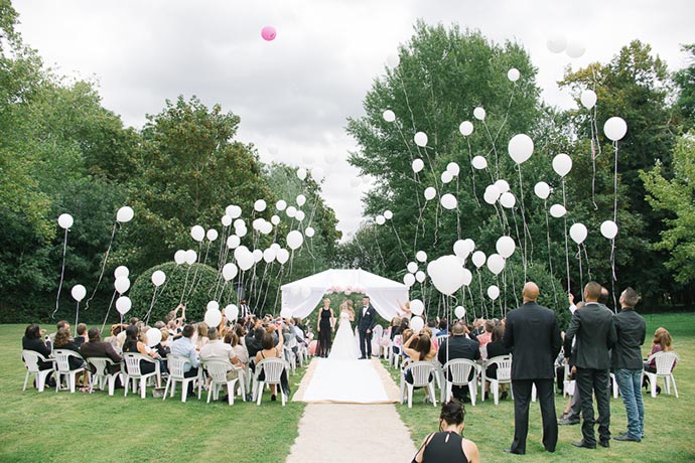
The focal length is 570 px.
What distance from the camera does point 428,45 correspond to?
25594 mm

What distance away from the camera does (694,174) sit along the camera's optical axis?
789 inches

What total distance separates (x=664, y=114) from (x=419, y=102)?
41.7ft

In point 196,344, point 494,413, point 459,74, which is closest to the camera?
point 494,413

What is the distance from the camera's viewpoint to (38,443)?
6.04 metres

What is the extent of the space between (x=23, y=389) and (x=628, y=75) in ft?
95.6

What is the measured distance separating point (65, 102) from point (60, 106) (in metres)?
0.43

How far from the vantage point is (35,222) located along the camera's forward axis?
22203 mm

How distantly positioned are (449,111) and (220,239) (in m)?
11.3

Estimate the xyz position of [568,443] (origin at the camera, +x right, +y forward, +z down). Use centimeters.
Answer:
(237, 607, 227)

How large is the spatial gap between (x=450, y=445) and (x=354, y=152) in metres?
25.6

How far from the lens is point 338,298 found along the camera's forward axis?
23.4 m

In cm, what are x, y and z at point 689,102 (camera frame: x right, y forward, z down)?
(1416, 2344, -536)

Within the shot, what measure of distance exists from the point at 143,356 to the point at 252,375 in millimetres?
1825

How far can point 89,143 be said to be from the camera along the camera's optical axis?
3547 cm

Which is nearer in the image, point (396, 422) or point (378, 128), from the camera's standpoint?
point (396, 422)

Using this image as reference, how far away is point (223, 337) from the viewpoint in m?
9.72

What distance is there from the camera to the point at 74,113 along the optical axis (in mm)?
35125

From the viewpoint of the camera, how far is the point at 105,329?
23.8 m

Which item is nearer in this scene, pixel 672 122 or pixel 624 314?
pixel 624 314

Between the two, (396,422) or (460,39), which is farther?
(460,39)

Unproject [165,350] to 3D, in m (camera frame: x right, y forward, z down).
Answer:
(-3.09, 9.61, 2.03)

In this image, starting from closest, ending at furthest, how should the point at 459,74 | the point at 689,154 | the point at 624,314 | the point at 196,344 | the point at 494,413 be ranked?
1. the point at 624,314
2. the point at 494,413
3. the point at 196,344
4. the point at 689,154
5. the point at 459,74
